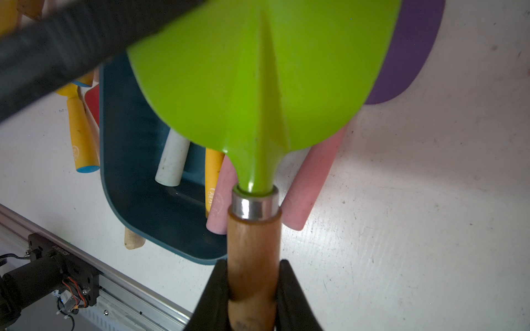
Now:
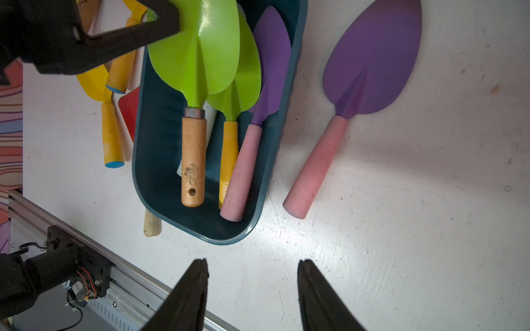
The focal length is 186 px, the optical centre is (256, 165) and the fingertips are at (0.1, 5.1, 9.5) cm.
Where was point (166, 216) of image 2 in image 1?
[143, 231]
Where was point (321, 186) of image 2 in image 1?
[320, 191]
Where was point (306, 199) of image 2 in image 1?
[303, 208]
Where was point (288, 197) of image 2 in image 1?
[283, 206]
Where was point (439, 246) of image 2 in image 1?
[454, 254]
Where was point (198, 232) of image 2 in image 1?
[179, 250]
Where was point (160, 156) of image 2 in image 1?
[134, 161]
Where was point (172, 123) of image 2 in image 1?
[147, 122]
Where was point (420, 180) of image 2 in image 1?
[435, 181]
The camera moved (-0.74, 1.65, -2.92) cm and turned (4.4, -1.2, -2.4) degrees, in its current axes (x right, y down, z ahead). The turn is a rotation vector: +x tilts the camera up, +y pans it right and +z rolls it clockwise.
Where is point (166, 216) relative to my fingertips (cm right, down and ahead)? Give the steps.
In image 1: (143, 231)
Lens distortion: small
Without the rotation = (143, 231) rotated by (-4.4, 1.2, 2.4) degrees = (142, 242)
Shift in y = 242 - 216 = 26 px
Pixels from centre = 242 - 165 = 77 px
Depth = (focal length * move down - pixels from centre * move ahead) / shift = (186 * 1.65 - 77 * (-2.92)) / 26 = (306.9 - (-224.84)) / 26 = 531.74 / 26 = 20.5 cm
Right of the camera ~ -9.9 cm
Down from the camera ~ 5.3 cm
From the fingertips = (right, down, depth) - fingertips = (-9.9, 5.3, 20.5) - (0.1, 5.1, 9.5) = (-10.0, 0.2, 11.0) cm
Would closing now pinch that exact spot? no
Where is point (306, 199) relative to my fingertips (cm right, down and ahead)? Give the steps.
In image 1: (303, 208)
Lens distortion: small
Without the rotation = (303, 208) rotated by (-4.4, 1.2, 2.4) degrees = (306, 226)
Shift in y = 226 - 199 = 27 px
Pixels from centre = 226 - 165 = 61 px
Depth = (focal length * move down - pixels from centre * move ahead) / shift = (186 * 1.65 - 61 * (-2.92)) / 27 = (306.9 - (-178.12)) / 27 = 485.02 / 27 = 18.0 cm
Right of the camera ~ 4.9 cm
Down from the camera ~ 3.1 cm
From the fingertips = (right, down, depth) - fingertips = (4.9, 3.1, 18.0) - (0.1, 5.1, 9.5) = (4.8, -2.0, 8.5) cm
Would closing now pinch that exact spot? no
